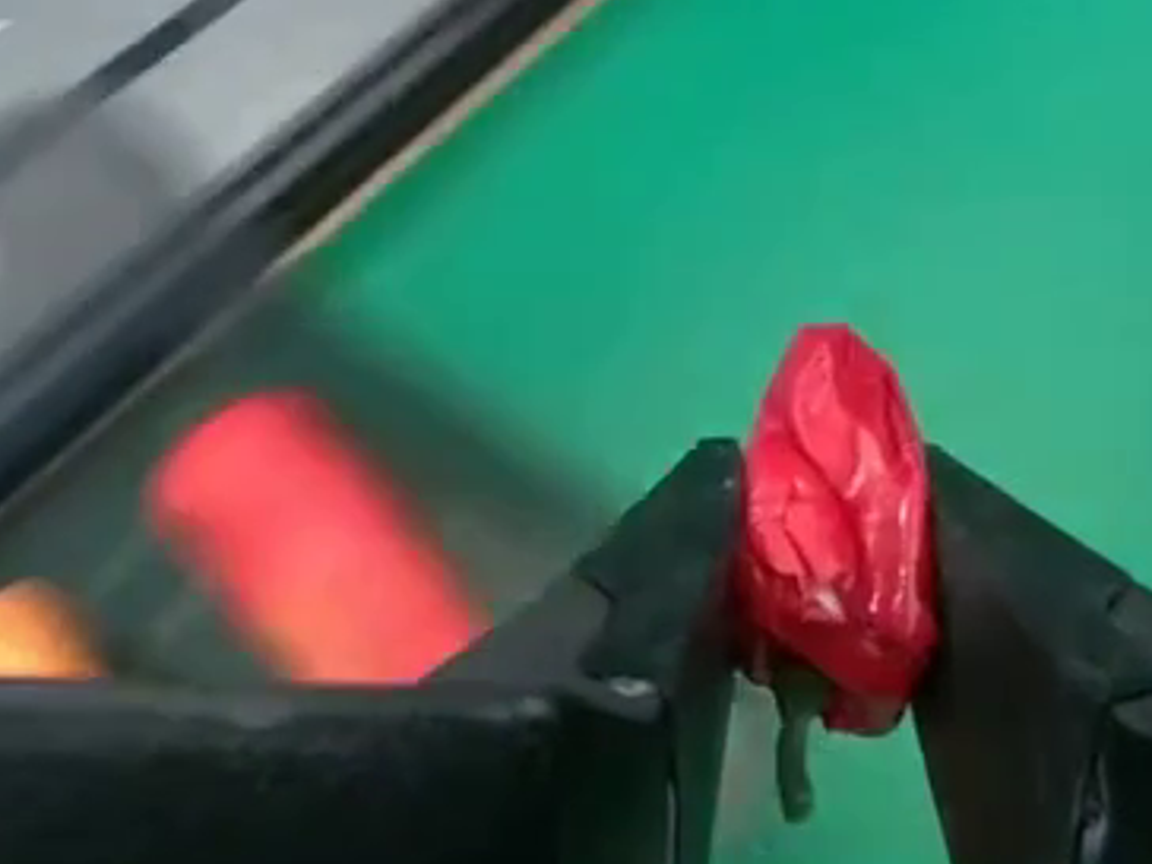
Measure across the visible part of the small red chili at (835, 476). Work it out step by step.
Real span ≈ 3.8 cm
Edges: (835, 324), (835, 729)
Apparent span = 729 − 324 = 405 px
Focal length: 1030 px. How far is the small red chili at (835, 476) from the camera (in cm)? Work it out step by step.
Distance = focal length × real span / apparent span = 1030 × 3.8 / 405 = 9.7 cm
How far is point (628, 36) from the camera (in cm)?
34.5
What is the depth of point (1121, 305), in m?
0.28
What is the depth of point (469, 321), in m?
0.28
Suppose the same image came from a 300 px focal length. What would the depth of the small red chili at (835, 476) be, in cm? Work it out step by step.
Distance = focal length × real span / apparent span = 300 × 3.8 / 405 = 2.8 cm
